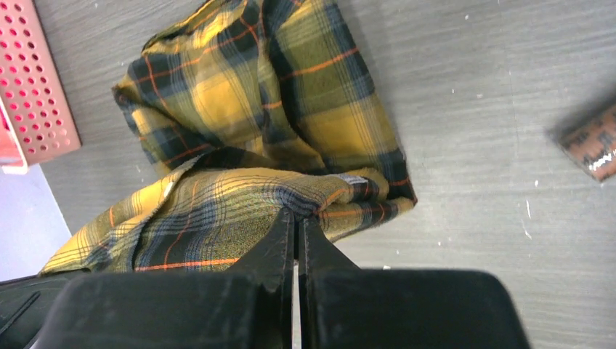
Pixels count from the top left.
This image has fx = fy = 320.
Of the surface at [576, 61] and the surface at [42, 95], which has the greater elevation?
the surface at [42, 95]
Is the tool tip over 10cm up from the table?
yes
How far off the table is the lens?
30.8cm
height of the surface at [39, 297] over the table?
20.4cm
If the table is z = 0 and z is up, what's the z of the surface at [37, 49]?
1.8cm
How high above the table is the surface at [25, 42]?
2.9cm
